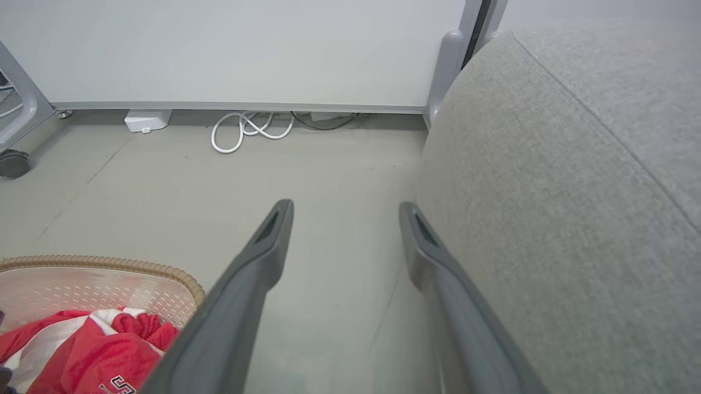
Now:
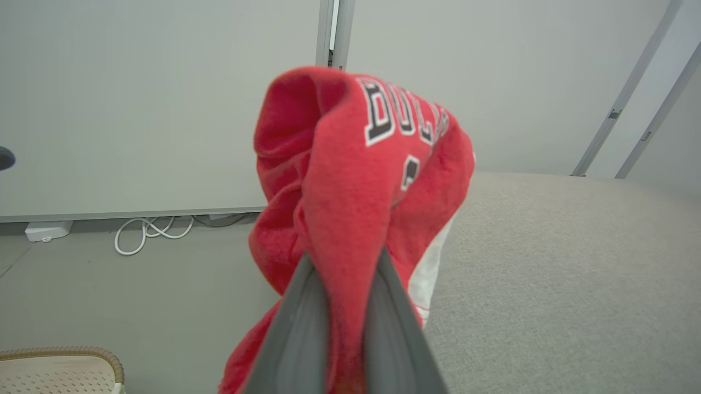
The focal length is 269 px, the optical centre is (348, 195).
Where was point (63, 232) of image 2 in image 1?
[161, 123]
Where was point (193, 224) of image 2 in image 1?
[293, 124]
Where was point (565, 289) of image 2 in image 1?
out of view
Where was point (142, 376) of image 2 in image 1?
hidden
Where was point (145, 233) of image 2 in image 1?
[243, 130]
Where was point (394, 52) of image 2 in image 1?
out of view
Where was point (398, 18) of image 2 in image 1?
out of view
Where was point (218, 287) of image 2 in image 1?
[324, 202]
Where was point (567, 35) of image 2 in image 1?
out of view
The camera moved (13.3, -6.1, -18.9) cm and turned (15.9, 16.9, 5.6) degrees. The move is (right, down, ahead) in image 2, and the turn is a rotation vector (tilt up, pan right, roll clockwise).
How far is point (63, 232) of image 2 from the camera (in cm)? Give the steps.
Same point in image 1: (161, 123)
Lens distortion: too large to triangulate
Depth by eye ≈ 71.6 cm
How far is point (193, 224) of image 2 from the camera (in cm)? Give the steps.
Same point in image 1: (293, 124)
Lens distortion: small
With the camera's turn undone = (293, 124) rotated by (-15.9, -16.9, -5.6) degrees = (202, 207)
Shift in y = 207 - 224 = -17 px
Pixels from centre = 207 - 195 = 12 px
Depth = (focal length × move down - pixels from centre × move ahead) / shift = (269 × (-6.1) - 12 × (-18.9)) / (-17) = (-1640.9 - (-226.8)) / (-17) = -1414.1 / (-17) = 83.2 cm
